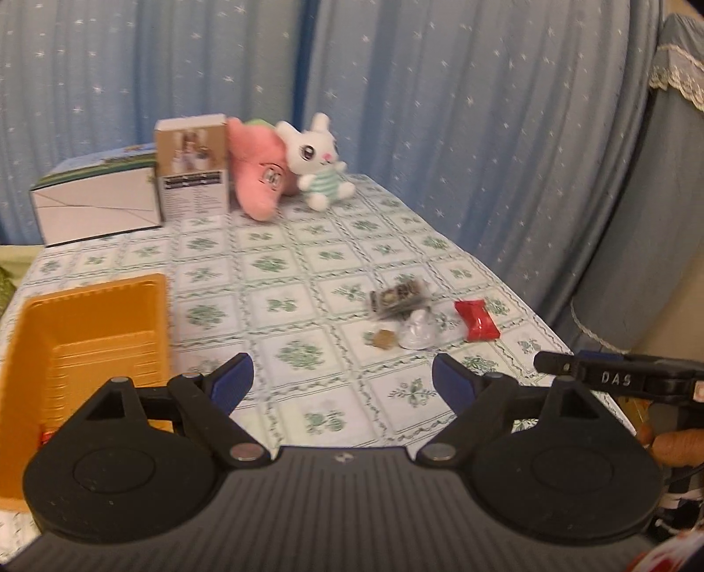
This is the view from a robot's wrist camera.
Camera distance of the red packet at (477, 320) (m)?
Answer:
0.409 m.
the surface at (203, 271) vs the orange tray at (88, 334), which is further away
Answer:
The surface at (203, 271).
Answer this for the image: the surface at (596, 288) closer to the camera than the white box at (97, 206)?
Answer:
No.
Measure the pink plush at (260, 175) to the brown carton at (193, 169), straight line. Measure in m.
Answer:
0.130 m.
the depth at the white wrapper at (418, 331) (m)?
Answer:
0.396 m.
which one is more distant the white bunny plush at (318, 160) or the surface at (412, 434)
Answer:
The white bunny plush at (318, 160).
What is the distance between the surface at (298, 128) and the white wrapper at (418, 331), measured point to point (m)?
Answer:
0.627 m.
